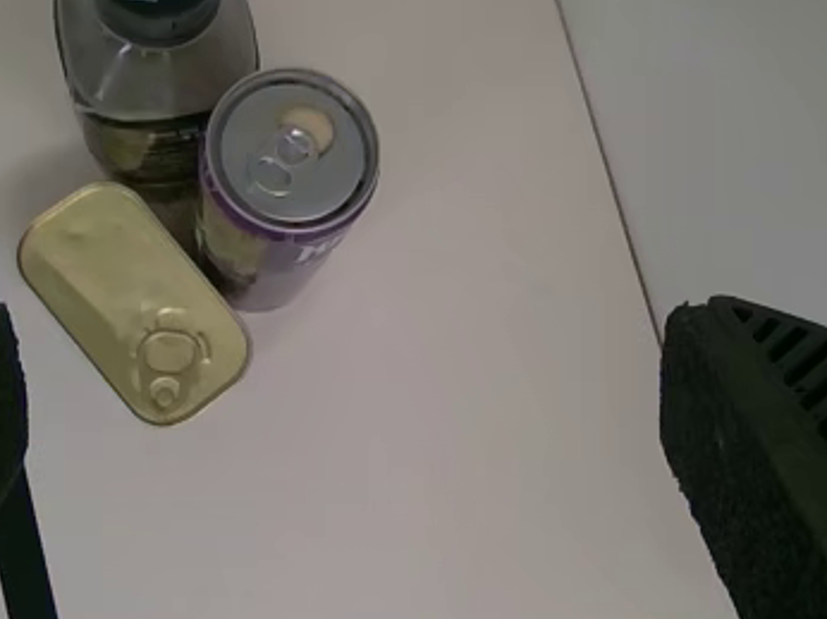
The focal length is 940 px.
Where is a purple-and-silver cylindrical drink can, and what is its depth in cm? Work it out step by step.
Pixel: (290, 158)
Opposite edges: (202, 184), (369, 196)
Span in pixels = sqrt((369 - 202)**2 + (196 - 184)**2) = 167 px
Real span ~ 5.1 cm
Distance from the camera = focal length * real span / span in pixels = 940 * 5.1 / 167 = 28.7 cm
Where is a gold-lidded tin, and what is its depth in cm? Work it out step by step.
Pixel: (113, 278)
Opposite edges: (56, 205), (212, 399)
Span in pixels = sqrt((212 - 56)**2 + (399 - 205)**2) = 249 px
Real span ~ 9.9 cm
Distance from the camera = focal length * real span / span in pixels = 940 * 9.9 / 249 = 37.4 cm
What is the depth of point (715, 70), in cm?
39.7
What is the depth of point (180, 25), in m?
0.283
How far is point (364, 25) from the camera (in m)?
0.474
